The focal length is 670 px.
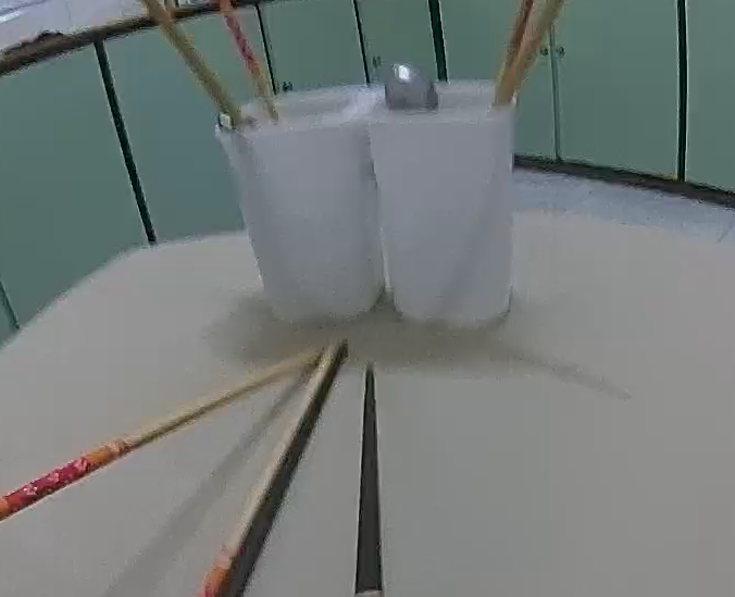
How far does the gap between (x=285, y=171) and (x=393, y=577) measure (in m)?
0.205

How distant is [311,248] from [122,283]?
22.2cm

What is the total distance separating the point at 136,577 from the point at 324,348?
0.162 m

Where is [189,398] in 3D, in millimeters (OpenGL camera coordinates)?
(-91, -49, -332)

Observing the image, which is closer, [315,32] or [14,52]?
[14,52]

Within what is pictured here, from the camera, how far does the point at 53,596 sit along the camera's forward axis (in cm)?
21.9

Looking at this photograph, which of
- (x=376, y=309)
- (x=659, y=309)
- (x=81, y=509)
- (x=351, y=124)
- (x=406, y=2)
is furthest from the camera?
(x=406, y=2)

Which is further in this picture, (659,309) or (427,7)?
(427,7)

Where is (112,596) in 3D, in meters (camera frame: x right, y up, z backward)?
(-0.096, -0.105, -0.216)

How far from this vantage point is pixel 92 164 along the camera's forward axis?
151.8cm

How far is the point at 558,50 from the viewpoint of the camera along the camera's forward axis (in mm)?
2155

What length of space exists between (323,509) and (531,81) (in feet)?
7.524

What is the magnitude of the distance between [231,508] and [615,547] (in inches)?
5.81

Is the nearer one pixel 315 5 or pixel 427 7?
pixel 315 5

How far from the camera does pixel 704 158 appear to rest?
1.971m

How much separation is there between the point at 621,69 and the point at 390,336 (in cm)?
203.7

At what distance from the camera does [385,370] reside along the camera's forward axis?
1.074 feet

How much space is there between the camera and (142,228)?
1.660 m

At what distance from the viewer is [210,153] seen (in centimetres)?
175.8

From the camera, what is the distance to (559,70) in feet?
7.179

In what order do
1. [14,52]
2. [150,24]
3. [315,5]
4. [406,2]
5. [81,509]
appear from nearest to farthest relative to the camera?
[81,509] → [14,52] → [150,24] → [315,5] → [406,2]

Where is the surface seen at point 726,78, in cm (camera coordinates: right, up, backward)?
(107.8, 76.1, -180.3)

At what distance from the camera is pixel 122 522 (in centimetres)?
25.3
